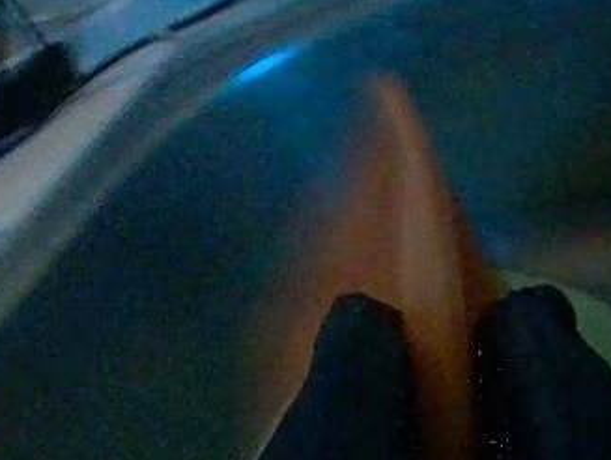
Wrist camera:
Query: Depth reading at point [45, 219]? Tell me briefly.
Result: Somewhere near 380 millimeters.
Query: Depth reading at point [380, 453]? Tell me briefly.
Result: Somewhere near 66 millimeters.
Query: Depth reading at point [355, 391]? Tell me briefly.
Result: Somewhere near 74 millimeters.
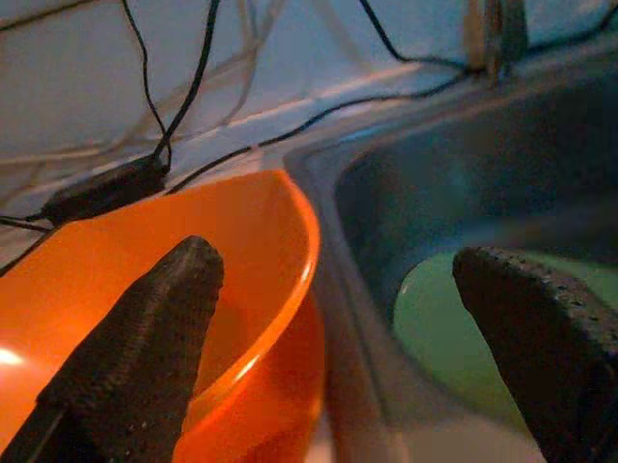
Query: Depth reading at point [587, 422]? Tell me briefly.
Result: Somewhere near 61 millimeters.
Query: Depth reading at point [314, 144]? Tell me briefly.
Result: Somewhere near 401 millimeters.
Query: Depth reading at point [290, 430]? Tell me briefly.
Result: Somewhere near 155 millimeters.
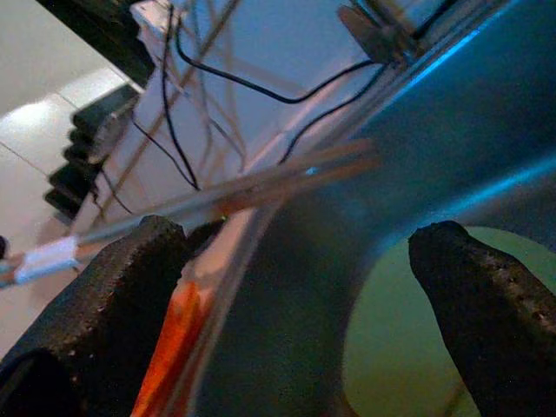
Query: Depth reading at point [244, 345]? Tell me briefly.
Result: Somewhere near 328 millimeters.
Query: Depth reading at point [173, 277]? Tell me briefly.
Result: Somewhere near 89 millimeters.
Query: Depth reading at point [355, 317]? Tell me briefly.
Result: Somewhere near 396 millimeters.
